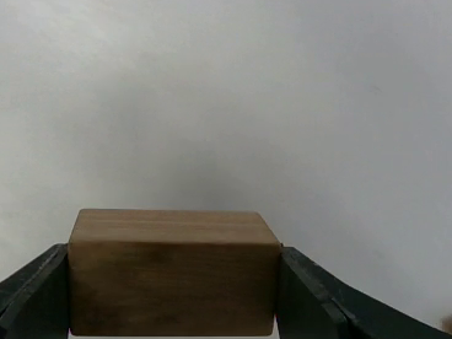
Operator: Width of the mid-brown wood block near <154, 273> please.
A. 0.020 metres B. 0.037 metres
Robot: B
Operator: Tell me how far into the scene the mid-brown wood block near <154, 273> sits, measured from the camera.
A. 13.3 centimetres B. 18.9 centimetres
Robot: A
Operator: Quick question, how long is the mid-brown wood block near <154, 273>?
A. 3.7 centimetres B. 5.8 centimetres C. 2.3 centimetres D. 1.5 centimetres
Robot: B
